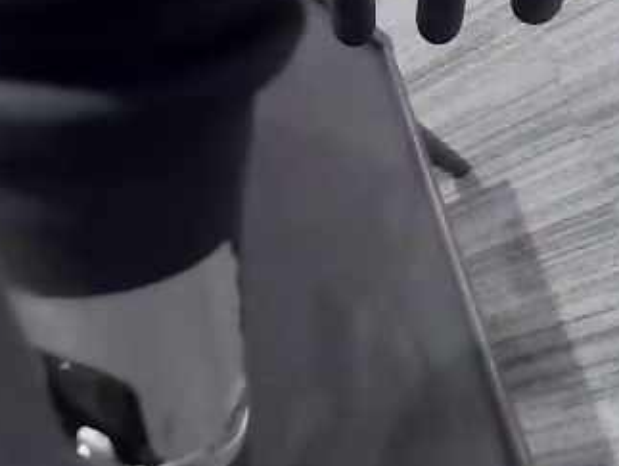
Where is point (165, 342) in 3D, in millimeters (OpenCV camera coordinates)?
(-19, 14, 80)

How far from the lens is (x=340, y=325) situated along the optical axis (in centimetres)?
27.8

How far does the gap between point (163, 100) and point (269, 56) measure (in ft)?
0.040

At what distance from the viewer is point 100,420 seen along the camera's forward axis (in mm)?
87

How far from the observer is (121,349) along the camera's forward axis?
0.076 m

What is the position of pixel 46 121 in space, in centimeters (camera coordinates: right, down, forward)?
(-2.3, -1.0, 5.2)

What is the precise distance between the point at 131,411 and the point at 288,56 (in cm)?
5.5

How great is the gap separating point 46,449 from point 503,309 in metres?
0.584

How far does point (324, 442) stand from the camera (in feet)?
0.782

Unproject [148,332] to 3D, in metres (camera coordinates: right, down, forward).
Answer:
(-0.020, 0.012, 0.076)

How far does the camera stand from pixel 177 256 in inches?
2.73

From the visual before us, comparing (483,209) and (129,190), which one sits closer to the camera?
(129,190)

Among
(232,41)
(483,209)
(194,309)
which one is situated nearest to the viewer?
(232,41)

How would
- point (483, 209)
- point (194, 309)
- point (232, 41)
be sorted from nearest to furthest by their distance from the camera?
point (232, 41)
point (194, 309)
point (483, 209)

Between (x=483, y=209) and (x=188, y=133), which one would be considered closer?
(x=188, y=133)

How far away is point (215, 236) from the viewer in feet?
0.238

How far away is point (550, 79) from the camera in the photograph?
638 millimetres

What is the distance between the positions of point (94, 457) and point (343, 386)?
0.584 feet

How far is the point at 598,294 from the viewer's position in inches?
23.75

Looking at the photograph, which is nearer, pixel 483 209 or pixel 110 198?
pixel 110 198

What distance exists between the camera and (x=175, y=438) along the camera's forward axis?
0.095 metres

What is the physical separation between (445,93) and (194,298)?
68.7 cm

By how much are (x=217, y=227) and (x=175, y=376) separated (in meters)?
0.027
